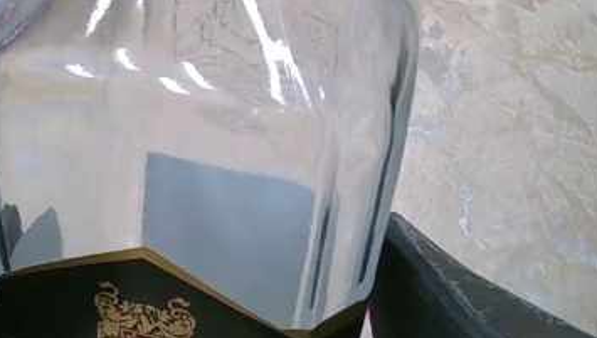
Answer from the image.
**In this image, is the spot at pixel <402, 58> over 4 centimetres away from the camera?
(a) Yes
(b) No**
(a) Yes

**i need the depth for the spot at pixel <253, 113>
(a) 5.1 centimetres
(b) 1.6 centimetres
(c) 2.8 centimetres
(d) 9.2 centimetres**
(d) 9.2 centimetres

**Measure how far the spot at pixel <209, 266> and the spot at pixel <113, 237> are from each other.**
1.4 centimetres

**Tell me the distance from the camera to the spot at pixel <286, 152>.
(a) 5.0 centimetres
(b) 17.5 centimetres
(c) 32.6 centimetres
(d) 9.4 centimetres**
(d) 9.4 centimetres

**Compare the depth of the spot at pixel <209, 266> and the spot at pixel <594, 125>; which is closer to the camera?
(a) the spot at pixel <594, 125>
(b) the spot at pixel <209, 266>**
(b) the spot at pixel <209, 266>

